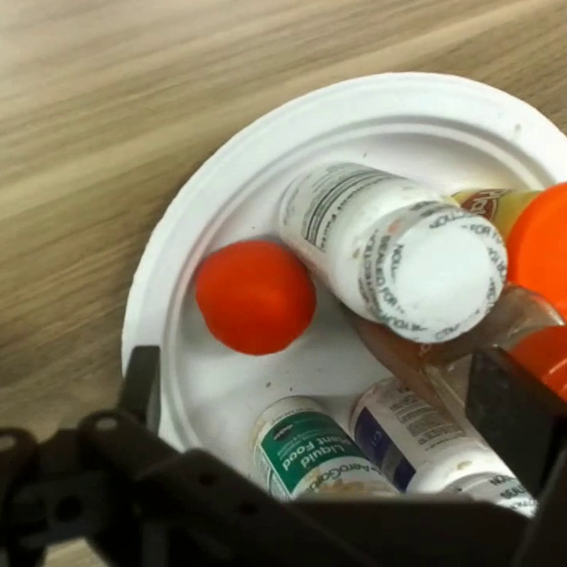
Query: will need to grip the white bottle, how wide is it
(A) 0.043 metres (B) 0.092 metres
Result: (A) 0.043 metres
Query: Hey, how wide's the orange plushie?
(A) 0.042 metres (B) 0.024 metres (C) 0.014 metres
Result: (A) 0.042 metres
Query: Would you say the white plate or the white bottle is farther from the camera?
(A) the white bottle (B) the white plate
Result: (B) the white plate
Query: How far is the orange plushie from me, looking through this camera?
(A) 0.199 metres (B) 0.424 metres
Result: (A) 0.199 metres
